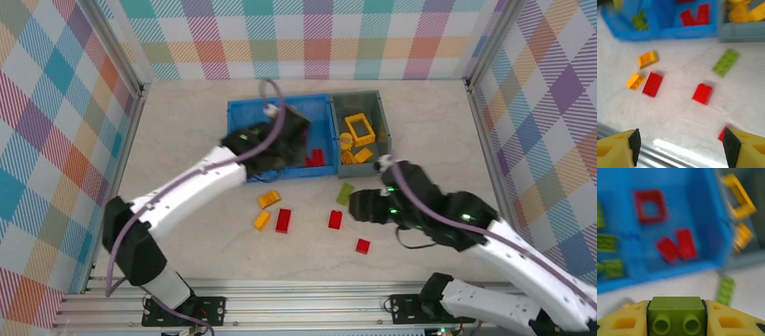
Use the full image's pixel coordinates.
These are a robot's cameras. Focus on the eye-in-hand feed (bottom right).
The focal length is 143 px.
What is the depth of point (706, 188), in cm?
24.6
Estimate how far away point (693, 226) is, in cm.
33.0
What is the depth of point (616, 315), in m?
0.070
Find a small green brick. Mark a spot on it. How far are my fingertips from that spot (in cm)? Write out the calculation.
Where the fingertips would meet: at (676, 309), depth ≈ 9.3 cm
Small green brick: at (676, 307), depth ≈ 7.4 cm
Ahead = object depth − fingertip depth = 7.4 − 9.3 = -1.9 cm
Right of the fingertips ≈ 0.0 cm
Down from the fingertips ≈ -0.8 cm
Straight-line distance = √(ahead² + right² + down²) = √((-1.9)² + 0.0² + (-0.8)²) = 2.1 cm
